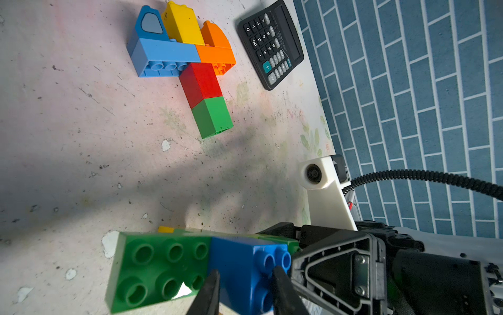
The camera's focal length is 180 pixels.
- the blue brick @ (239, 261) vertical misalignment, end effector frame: up: 0.005 metres
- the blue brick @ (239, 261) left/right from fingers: left: 0.003 metres
